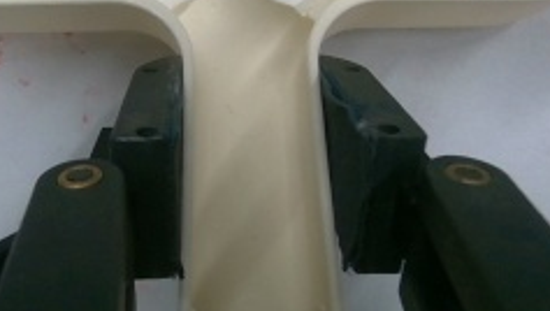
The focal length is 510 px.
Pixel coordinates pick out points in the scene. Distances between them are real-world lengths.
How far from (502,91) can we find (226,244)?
3.07 inches

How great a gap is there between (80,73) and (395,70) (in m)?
0.078

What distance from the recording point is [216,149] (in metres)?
0.101

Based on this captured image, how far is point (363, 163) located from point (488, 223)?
0.062 feet

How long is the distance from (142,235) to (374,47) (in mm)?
75

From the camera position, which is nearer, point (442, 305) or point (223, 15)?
point (442, 305)

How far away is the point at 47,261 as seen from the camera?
0.055 m

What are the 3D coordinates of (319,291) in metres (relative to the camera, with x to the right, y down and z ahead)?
(0.009, 0.027, 0.104)

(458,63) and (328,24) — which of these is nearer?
(328,24)

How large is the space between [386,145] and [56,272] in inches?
1.85

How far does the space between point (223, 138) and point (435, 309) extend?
0.165ft

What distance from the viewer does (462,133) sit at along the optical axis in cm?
12.6

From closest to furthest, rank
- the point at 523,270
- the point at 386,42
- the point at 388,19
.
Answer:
the point at 523,270
the point at 388,19
the point at 386,42

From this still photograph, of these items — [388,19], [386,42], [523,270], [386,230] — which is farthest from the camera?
[386,42]

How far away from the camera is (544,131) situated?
0.128 metres

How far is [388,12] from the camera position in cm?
9.8

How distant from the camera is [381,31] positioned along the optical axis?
0.124 metres

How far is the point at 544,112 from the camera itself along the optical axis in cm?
12.9

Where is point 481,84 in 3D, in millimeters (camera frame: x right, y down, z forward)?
(50, -17, 128)

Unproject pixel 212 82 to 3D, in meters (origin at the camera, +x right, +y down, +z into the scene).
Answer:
(-0.013, -0.015, 0.103)

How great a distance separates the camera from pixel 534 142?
12.8 centimetres

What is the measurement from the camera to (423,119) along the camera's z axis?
0.126 meters
